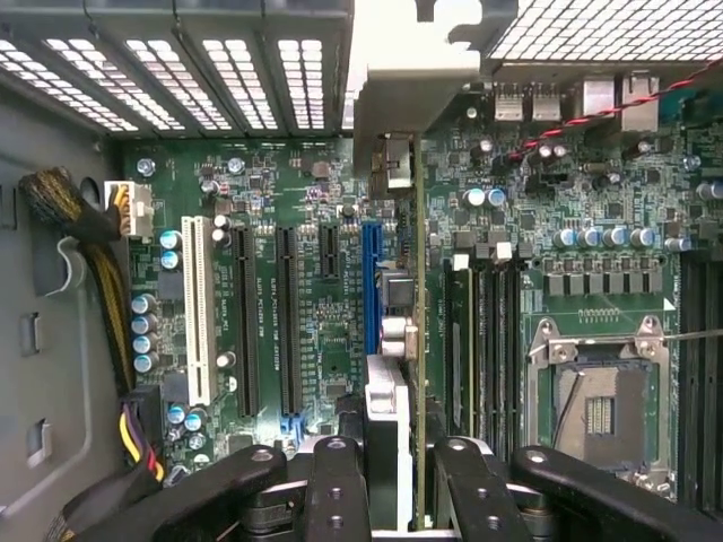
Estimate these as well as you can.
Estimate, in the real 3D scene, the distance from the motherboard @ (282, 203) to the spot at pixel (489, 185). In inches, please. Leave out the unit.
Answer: 4.0
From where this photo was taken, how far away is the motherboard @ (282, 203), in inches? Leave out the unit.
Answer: 8.4
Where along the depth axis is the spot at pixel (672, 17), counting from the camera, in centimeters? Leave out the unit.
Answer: 14.9
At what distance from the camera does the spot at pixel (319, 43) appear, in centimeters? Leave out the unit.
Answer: 12.0
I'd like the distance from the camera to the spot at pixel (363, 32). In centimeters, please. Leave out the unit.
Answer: 11.7
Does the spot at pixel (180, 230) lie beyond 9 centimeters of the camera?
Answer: yes
